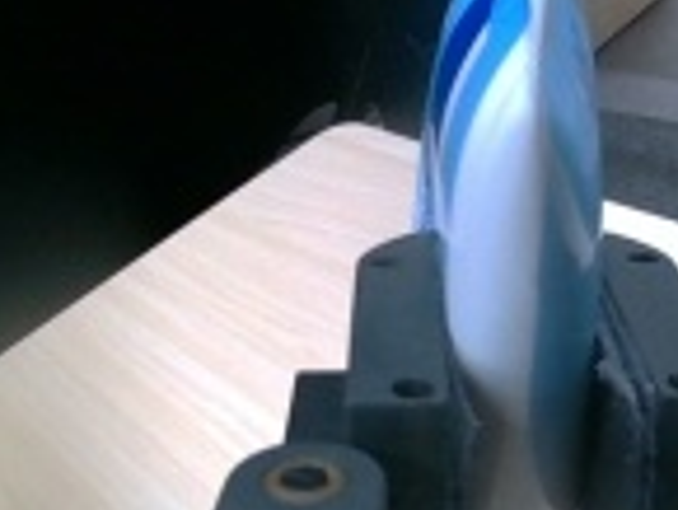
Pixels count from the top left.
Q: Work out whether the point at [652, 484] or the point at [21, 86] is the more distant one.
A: The point at [21, 86]
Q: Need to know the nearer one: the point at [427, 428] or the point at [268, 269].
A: The point at [427, 428]
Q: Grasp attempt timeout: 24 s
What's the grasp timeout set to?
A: The grasp timeout is set to 24 s.
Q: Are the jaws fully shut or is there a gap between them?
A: Open, with a gap
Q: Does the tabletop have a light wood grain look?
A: Yes, the tabletop is pale with visible wood grain.
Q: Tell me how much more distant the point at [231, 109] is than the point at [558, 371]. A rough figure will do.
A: Around 1.49 m
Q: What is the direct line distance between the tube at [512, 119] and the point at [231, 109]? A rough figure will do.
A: Around 1.52 m
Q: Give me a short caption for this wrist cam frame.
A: Gripper at a wooden table
